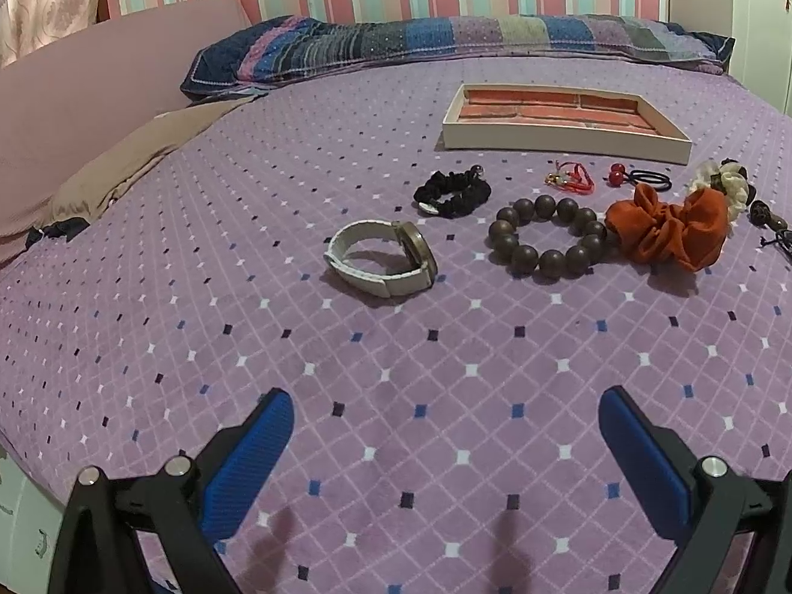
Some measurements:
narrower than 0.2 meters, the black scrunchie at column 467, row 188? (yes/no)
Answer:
yes
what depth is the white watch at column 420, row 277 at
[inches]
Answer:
9.8 inches
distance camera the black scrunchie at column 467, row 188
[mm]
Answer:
338 millimeters
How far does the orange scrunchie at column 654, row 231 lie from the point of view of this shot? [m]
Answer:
0.237 meters
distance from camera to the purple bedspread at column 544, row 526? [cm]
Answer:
14.7 centimeters
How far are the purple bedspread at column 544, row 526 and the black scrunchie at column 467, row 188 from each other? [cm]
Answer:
28.2 centimeters
